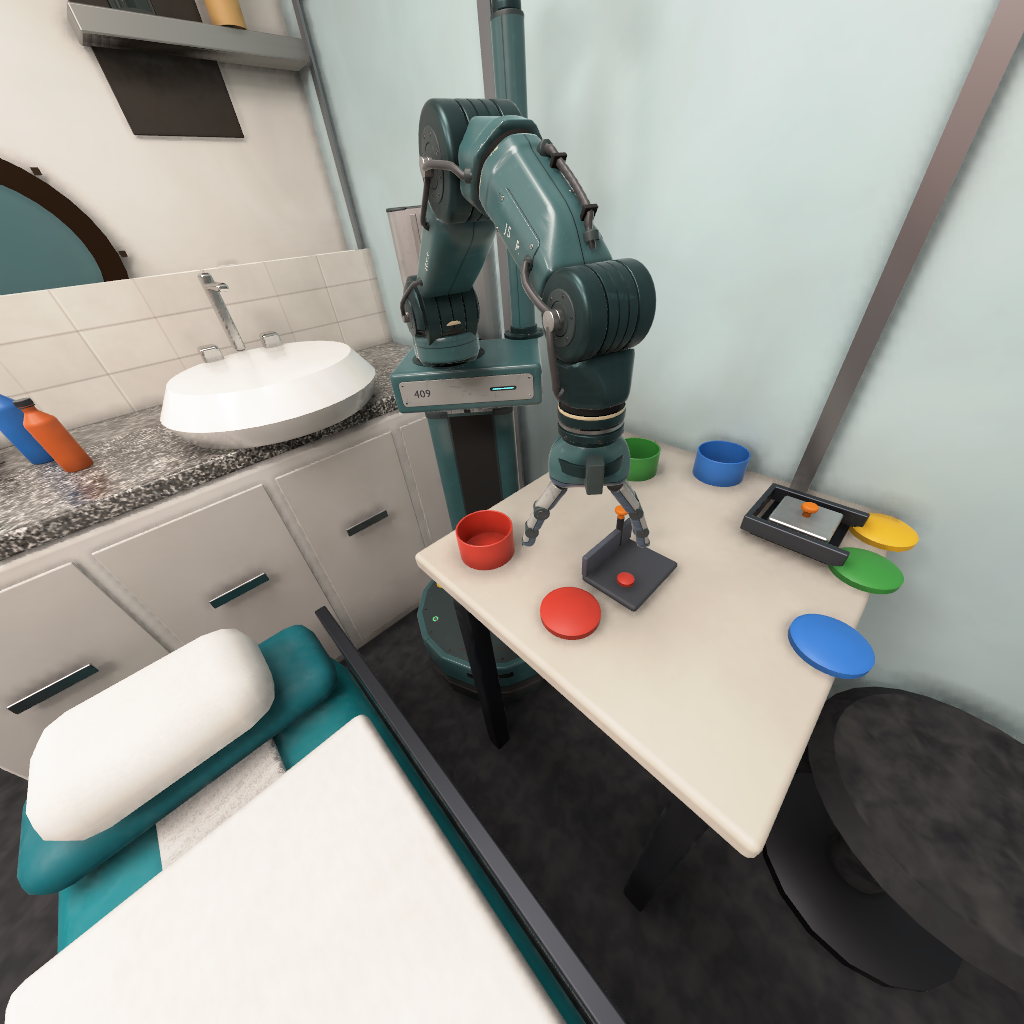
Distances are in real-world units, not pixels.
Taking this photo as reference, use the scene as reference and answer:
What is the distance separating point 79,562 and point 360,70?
1485 millimetres

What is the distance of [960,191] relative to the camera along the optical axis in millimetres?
488

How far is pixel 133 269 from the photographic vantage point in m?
1.23

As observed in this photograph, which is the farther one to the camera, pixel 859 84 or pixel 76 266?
pixel 76 266

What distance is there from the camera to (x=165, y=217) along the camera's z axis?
123.1 cm

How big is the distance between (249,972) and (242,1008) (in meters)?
0.03

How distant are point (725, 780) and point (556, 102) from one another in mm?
1172

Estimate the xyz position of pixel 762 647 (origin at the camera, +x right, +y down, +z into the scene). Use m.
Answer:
(0.334, 0.181, 0.515)

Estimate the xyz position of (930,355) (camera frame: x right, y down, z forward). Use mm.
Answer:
(619, -232, 572)

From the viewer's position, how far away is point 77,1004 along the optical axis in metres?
0.52

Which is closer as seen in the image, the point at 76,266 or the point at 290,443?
the point at 290,443

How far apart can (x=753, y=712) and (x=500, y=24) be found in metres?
1.02

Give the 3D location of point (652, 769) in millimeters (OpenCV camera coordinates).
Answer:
(155, 285, 427)

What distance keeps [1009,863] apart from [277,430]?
1510 mm

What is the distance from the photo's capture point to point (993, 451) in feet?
1.87

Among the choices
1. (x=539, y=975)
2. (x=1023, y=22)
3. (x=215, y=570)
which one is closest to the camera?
(x=1023, y=22)

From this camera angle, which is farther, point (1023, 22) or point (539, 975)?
point (539, 975)

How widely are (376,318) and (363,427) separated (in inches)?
29.30

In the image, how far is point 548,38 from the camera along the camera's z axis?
734 millimetres

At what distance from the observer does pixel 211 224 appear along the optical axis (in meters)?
1.31

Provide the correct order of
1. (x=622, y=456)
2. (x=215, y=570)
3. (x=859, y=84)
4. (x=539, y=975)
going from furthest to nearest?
(x=215, y=570), (x=539, y=975), (x=859, y=84), (x=622, y=456)

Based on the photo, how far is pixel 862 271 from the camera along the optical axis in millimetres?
581

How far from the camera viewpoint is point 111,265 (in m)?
1.18
